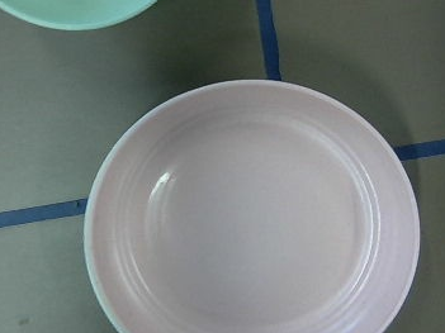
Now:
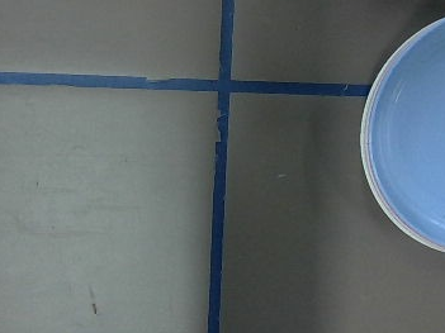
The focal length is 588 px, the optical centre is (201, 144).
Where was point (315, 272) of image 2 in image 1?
out of view
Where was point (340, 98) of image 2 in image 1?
[73, 217]
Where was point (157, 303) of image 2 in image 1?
out of view
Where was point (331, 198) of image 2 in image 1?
out of view
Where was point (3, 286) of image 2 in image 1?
out of view
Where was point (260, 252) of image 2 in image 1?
out of view
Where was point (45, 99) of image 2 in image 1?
out of view
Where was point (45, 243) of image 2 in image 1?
out of view
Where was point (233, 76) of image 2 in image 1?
out of view
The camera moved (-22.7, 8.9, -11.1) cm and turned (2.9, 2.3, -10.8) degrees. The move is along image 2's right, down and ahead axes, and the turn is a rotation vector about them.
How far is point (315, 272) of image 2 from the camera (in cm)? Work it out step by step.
Match in image 1: out of view, so can't triangulate
Depth ~ 51.2 cm
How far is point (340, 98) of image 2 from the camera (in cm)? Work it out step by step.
Match in image 1: (73, 217)
Lens distortion: small
Corrected for the turn = (73, 217) rotated by (-2.9, -2.3, 10.8) degrees = (33, 220)
Disparity in x = 33 - 340 = -307 px
Pixels from centre = 33 - 201 = -168 px
Depth = (focal length * move right - pixels from centre * move ahead) / disparity = (588 * (-22.7) - (-168) * (-11.1)) / (-307) = (-13347.6 - 1864.8) / (-307) = -15212.4 / (-307) = 49.6 cm
